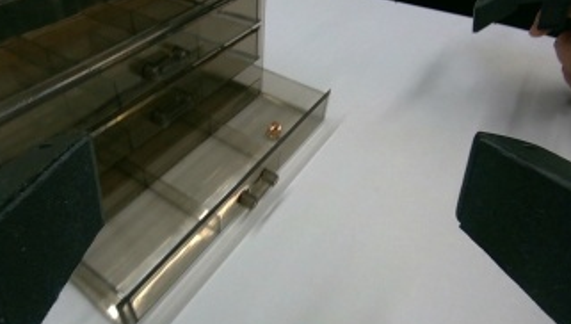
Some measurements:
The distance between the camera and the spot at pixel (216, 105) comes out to 31.1 centimeters.
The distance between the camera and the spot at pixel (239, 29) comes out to 29.5 centimeters.
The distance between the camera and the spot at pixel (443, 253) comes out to 25.4 centimeters.
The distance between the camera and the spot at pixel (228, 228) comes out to 25.3 centimeters.
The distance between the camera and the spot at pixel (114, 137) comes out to 22.7 centimeters.
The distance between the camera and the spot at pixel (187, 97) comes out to 26.9 centimeters.
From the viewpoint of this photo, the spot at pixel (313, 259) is 24.3 centimeters away.
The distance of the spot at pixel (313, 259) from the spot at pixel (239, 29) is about 17.9 centimeters.
